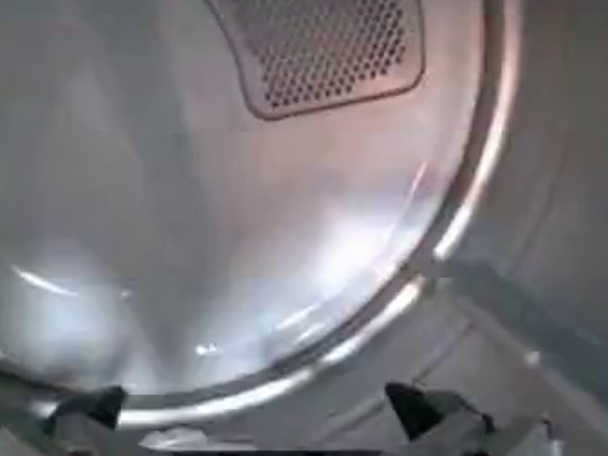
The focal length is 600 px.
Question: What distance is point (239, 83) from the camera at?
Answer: roughly 0.532 m

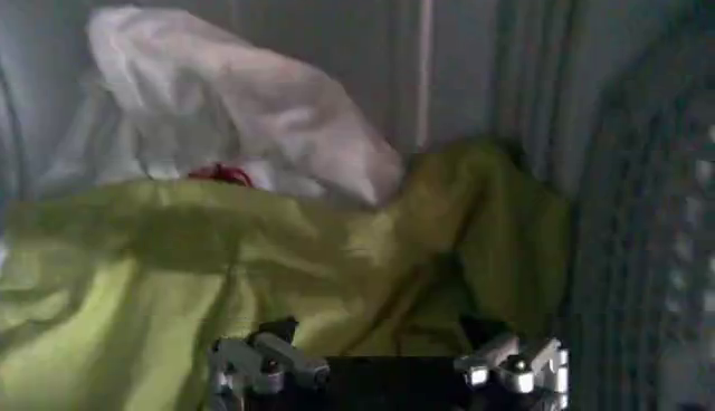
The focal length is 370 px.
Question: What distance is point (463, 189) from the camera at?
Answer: roughly 0.250 m

